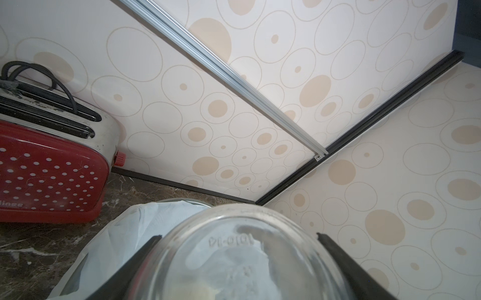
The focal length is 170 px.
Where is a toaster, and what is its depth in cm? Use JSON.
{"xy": [59, 140], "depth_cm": 28.2}
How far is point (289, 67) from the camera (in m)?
0.465
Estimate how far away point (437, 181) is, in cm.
52.1
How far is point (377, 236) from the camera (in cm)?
57.9
